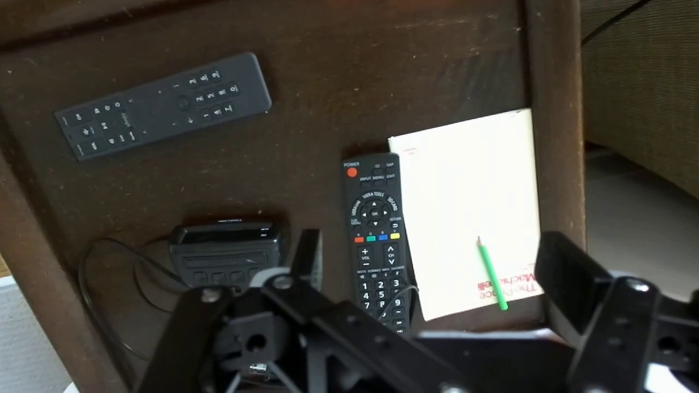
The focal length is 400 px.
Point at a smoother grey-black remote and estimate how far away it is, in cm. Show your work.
Pixel: (164, 106)
Endpoints: (66, 140), (264, 79)
Span in pixels = sqrt((264 - 66)^2 + (140 - 79)^2) = 207 px
Actual span: about 17.6 cm
Depth = focal length * actual span / span in pixels = 400 * 17.6 / 207 = 34.0 cm
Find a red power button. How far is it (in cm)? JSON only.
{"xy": [353, 172], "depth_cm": 33.6}
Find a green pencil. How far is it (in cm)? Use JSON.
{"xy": [493, 275], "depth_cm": 38.0}
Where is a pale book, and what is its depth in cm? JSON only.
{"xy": [469, 197], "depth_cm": 36.3}
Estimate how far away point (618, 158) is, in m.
0.873
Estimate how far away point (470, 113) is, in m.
0.347
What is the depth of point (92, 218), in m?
0.367
